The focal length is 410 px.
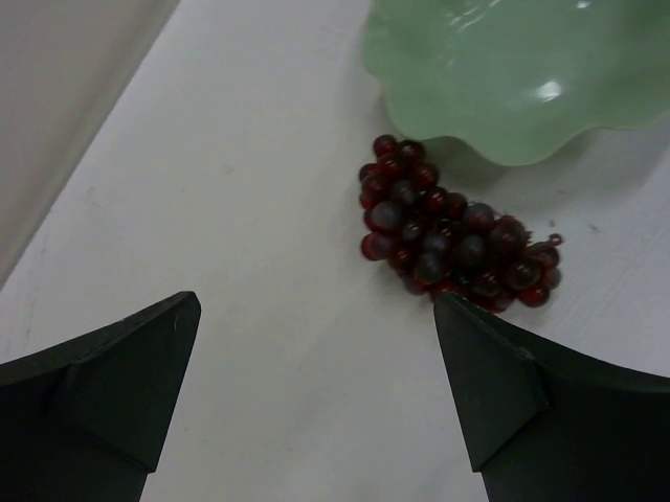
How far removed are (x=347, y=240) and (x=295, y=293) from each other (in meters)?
0.066

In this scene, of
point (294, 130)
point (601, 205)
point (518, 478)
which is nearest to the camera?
point (518, 478)

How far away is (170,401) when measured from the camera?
126 mm

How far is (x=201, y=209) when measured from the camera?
0.418 metres

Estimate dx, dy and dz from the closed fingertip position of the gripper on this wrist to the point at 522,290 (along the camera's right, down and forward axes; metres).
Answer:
(0.125, 0.004, 0.100)

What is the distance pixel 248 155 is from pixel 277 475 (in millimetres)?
295

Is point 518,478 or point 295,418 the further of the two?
point 295,418

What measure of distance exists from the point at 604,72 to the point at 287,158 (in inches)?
10.25

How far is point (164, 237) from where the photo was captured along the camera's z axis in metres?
0.430

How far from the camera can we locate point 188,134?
44.2 centimetres

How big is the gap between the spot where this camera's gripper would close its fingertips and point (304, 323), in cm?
20.9

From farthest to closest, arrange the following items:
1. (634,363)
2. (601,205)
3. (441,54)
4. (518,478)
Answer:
(441,54)
(601,205)
(634,363)
(518,478)

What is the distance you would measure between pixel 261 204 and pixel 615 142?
290 mm

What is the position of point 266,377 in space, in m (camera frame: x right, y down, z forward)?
(-0.054, 0.106, 0.359)

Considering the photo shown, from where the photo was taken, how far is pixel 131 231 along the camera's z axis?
1.476 ft

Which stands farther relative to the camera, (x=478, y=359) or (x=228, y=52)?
(x=228, y=52)

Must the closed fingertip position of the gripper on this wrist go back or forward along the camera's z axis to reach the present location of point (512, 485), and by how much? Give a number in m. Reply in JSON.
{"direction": "back", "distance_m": 0.059}

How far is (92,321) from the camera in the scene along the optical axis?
450mm

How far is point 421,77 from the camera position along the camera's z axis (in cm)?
32.5

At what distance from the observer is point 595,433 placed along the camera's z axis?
6.2 centimetres

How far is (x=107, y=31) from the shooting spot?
1.554 feet

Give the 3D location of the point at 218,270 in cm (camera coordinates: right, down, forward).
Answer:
(-10.6, 1.3, 39.8)

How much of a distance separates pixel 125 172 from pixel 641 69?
1.588ft

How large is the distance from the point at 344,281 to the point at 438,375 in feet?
0.344

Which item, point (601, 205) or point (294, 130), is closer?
point (601, 205)

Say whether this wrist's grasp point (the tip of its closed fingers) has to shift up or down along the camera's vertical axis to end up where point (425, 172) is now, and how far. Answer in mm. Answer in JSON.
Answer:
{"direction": "up", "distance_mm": 75}

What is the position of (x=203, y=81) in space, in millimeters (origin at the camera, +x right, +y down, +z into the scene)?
(-136, -194, 447)
